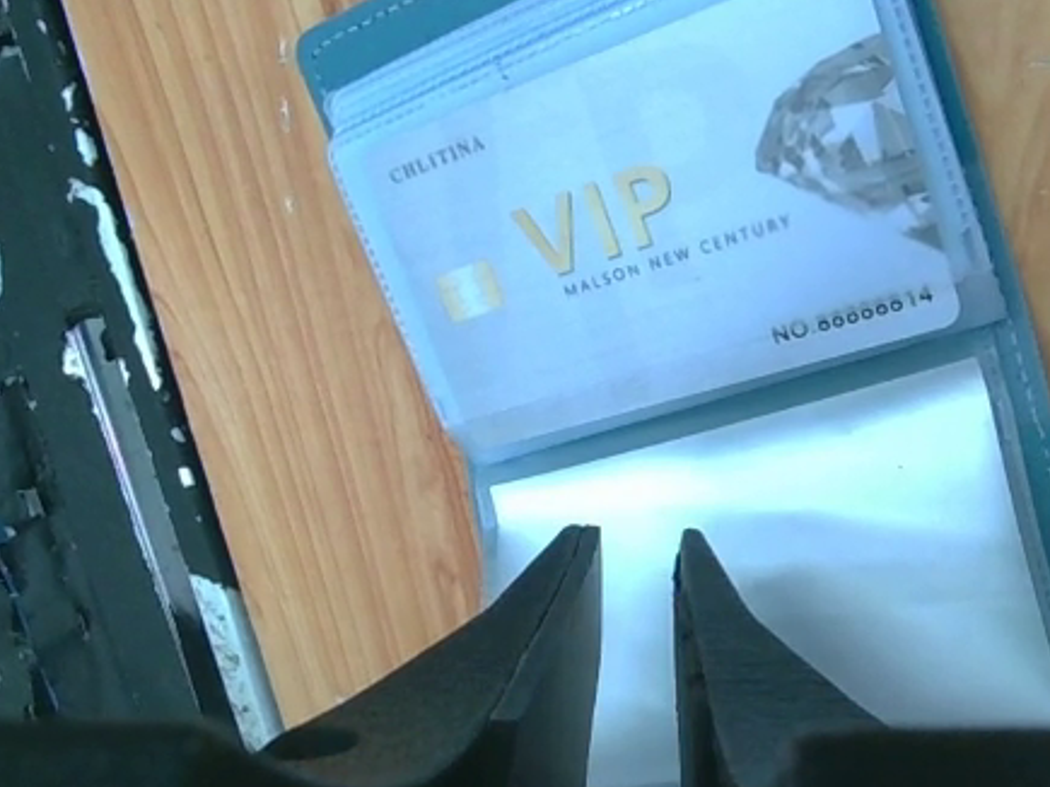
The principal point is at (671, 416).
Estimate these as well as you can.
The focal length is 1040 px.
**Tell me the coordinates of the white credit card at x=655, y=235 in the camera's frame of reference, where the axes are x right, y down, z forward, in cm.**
(-0.2, -2.8, 16.0)

